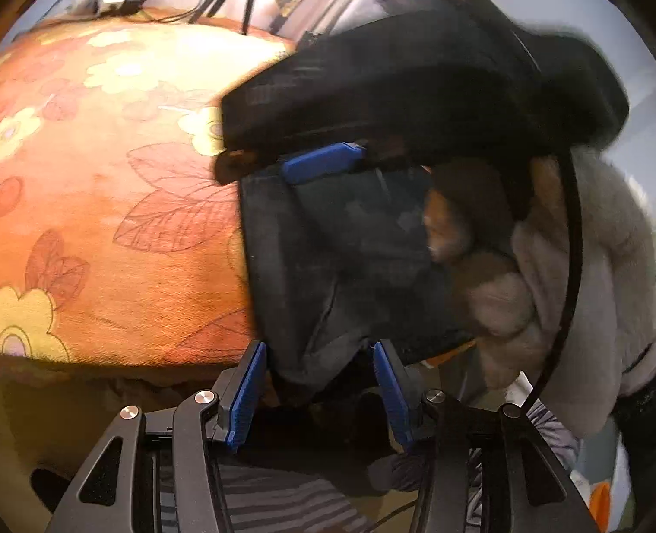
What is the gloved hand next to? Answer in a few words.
A dark, black object

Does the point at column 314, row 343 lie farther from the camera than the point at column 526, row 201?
yes

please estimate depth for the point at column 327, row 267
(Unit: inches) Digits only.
6.6

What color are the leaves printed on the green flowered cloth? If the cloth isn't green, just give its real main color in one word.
Orange

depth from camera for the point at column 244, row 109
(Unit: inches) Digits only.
2.6

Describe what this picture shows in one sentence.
A gripper with two blue-tipped jaws is in front of a black item near a hand in a pale glove, beside a surface covered with a flowery cloth.

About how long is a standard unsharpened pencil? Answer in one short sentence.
It is about 19 centimeters long.

